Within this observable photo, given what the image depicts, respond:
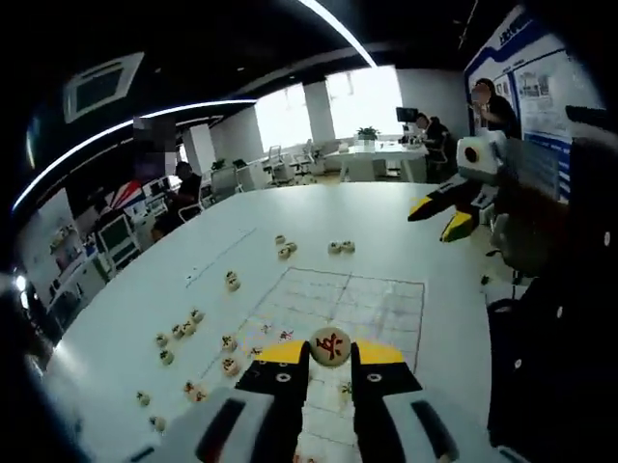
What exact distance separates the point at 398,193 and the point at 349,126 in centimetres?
423.7

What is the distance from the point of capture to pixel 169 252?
588 millimetres

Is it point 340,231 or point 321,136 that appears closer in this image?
point 340,231

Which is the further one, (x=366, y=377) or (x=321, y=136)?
(x=321, y=136)

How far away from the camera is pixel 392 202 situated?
58.7 centimetres

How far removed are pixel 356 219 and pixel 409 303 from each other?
0.303m

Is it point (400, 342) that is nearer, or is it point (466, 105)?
point (400, 342)

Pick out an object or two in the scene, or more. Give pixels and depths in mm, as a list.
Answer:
- white table [319, 208]: 631 mm

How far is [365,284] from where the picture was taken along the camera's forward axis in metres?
0.314

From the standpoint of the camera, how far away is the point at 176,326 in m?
0.268

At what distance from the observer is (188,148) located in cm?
461.6

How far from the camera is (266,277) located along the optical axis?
1.228ft

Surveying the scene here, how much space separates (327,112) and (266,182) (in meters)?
2.197

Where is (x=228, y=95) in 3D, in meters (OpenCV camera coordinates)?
(-2.248, -3.623, 3.361)

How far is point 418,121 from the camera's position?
2.570m

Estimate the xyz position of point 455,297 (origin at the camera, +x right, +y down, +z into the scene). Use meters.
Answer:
(0.193, 0.070, 0.248)

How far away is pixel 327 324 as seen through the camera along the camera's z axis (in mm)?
260

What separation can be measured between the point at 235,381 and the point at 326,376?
11.5cm
